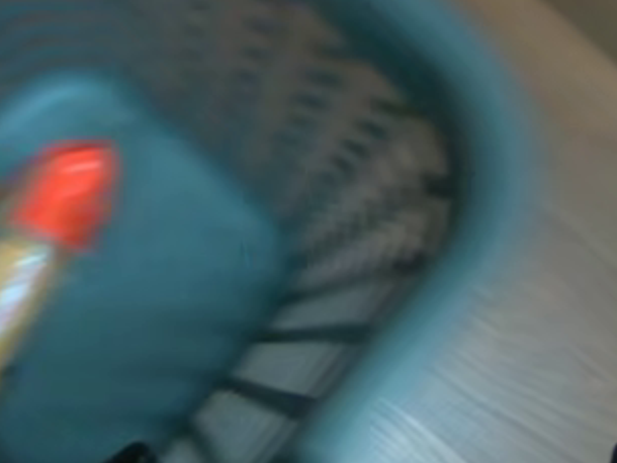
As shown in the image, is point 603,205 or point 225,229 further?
point 603,205

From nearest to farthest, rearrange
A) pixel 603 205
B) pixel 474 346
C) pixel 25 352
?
pixel 25 352 < pixel 474 346 < pixel 603 205

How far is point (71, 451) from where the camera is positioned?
0.421 meters

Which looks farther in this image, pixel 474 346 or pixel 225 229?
pixel 474 346

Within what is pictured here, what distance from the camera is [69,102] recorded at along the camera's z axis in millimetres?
474

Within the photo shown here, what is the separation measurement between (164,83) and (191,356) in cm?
18.0

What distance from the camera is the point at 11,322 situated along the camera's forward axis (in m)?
0.381

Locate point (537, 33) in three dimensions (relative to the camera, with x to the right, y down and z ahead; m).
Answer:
(0.208, -0.180, 0.582)

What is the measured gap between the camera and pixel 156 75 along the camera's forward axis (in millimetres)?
442

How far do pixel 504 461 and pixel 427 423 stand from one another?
69 mm

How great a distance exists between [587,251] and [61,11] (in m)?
0.434

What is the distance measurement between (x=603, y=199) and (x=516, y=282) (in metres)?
0.117

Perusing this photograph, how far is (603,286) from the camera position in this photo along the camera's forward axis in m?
0.538

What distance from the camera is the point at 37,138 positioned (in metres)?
0.465

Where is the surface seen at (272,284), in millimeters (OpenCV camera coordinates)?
(-24, 37, 463)

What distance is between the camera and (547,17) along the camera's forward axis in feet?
1.927

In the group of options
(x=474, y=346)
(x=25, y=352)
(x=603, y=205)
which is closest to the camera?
(x=25, y=352)

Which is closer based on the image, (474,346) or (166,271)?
(166,271)

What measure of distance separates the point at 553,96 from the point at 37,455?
489mm

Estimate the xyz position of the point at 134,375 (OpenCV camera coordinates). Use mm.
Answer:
(-112, 94, 438)

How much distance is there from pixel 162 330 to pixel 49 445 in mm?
97

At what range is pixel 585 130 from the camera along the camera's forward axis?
22.38 inches

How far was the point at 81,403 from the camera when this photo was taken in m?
0.429
